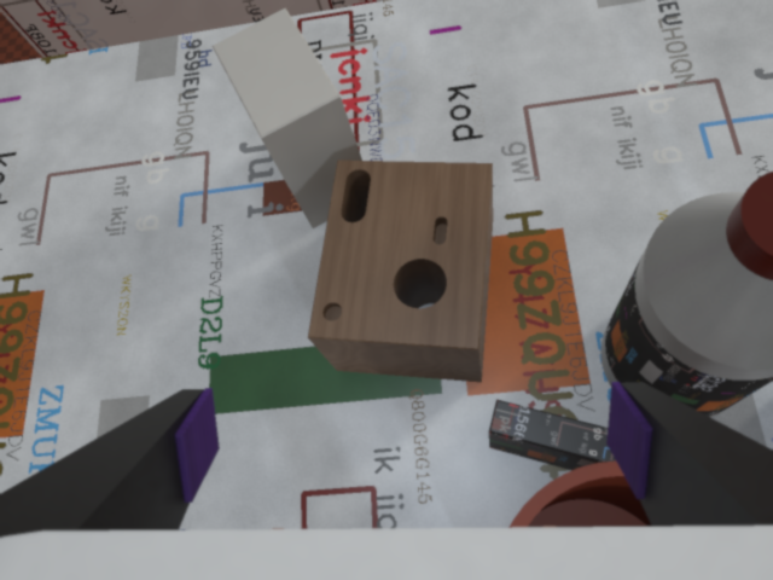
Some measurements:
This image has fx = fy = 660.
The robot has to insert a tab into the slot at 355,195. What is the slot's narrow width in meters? 0.012 m.
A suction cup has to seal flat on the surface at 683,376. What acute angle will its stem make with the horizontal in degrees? 0 deg.
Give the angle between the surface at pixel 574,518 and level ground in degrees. 0 deg.
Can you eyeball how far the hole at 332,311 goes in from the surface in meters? 0.005 m.
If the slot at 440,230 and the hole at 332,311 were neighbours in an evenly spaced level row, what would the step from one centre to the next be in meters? 0.060 m.
